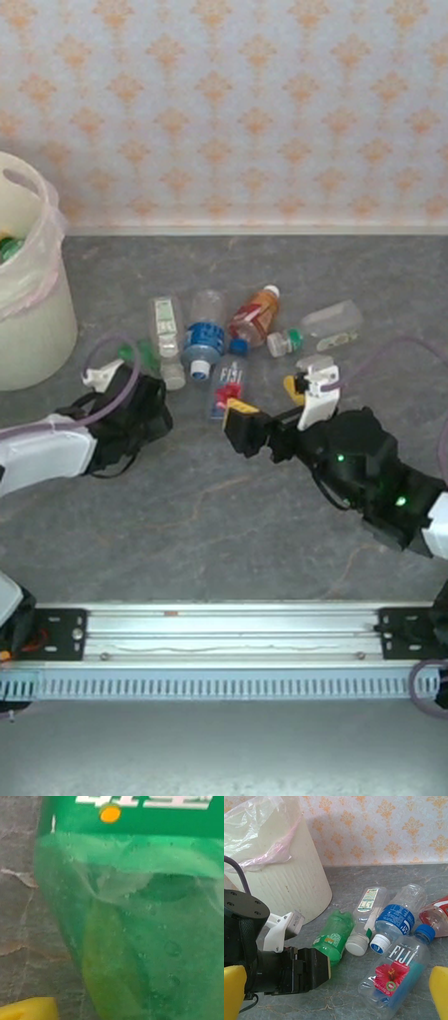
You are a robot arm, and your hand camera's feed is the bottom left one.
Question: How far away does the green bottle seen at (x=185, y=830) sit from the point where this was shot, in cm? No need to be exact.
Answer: about 6 cm

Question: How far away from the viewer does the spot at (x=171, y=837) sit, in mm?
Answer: about 63 mm

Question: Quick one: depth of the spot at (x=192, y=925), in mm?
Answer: about 66 mm

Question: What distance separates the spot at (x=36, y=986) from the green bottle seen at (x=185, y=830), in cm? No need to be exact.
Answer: about 6 cm

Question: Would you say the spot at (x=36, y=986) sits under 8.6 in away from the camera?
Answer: yes

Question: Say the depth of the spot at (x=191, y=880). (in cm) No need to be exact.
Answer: about 6 cm

